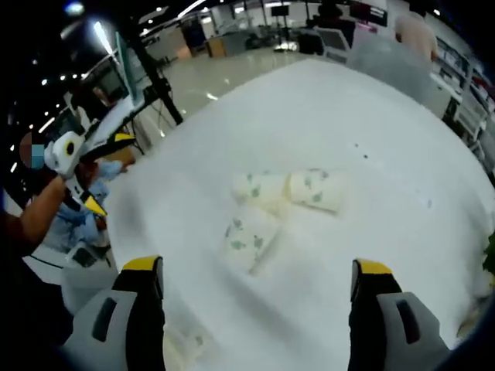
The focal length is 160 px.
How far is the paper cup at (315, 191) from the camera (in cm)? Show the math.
True size ≈ 5.6 cm
Endpoints: (312, 207), (321, 170)
Size in the image = √((321 - 312)² + (207 - 170)²) = 38 px
Depth = focal length · true size / size in the image = 160 · 5.6 / 38 = 23.6 cm
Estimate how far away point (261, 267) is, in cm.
22.8
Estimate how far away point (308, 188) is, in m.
0.225
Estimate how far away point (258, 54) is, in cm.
326.2
